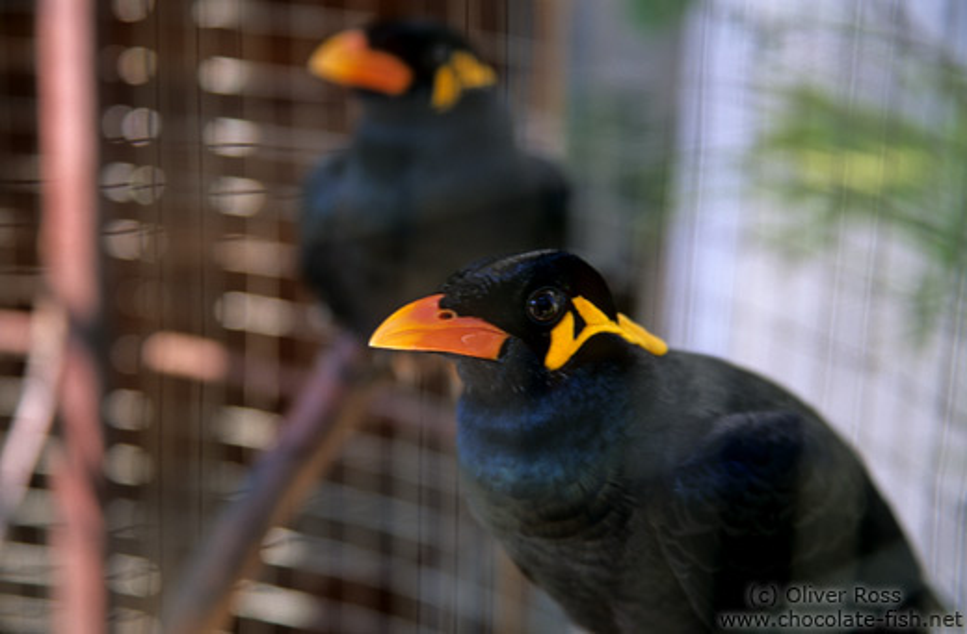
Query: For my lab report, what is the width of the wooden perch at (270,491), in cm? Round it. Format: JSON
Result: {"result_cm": 2}
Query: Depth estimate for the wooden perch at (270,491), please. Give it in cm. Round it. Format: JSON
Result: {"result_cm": 62}
